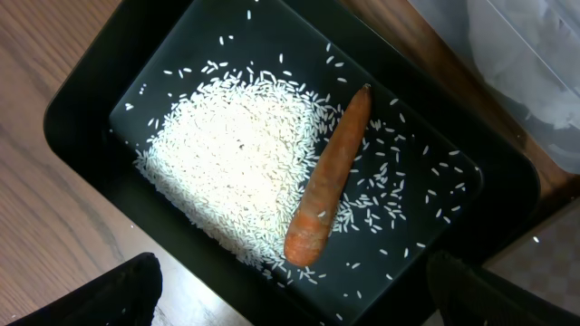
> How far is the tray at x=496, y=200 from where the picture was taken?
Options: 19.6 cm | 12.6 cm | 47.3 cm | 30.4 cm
19.6 cm
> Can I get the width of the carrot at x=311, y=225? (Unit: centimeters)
2.2 cm.
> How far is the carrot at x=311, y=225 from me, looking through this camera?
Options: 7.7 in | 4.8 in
7.7 in
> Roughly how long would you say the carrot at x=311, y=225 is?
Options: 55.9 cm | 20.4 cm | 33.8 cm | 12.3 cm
12.3 cm
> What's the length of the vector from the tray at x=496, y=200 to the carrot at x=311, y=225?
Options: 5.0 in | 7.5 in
5.0 in
